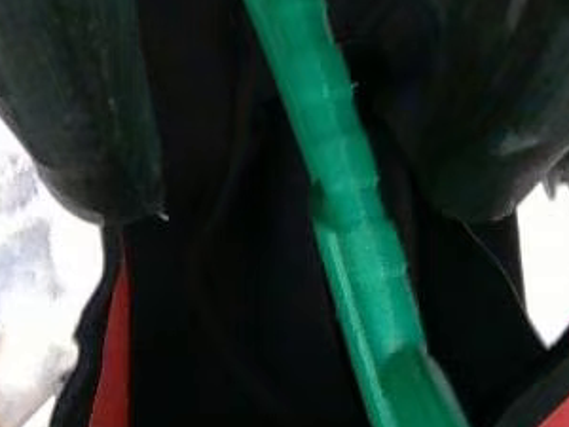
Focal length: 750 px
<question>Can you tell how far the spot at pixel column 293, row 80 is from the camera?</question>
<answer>about 7.7 cm</answer>
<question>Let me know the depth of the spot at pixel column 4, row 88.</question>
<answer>about 6.8 cm</answer>
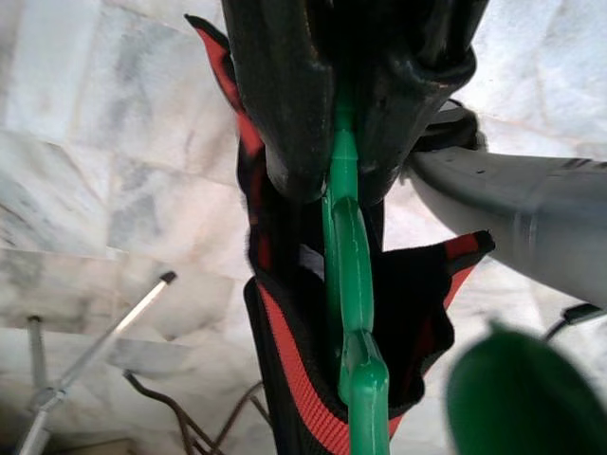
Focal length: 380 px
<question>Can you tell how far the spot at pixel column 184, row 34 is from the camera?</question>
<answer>about 67.1 cm</answer>
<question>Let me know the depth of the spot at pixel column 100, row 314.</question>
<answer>about 105.6 cm</answer>
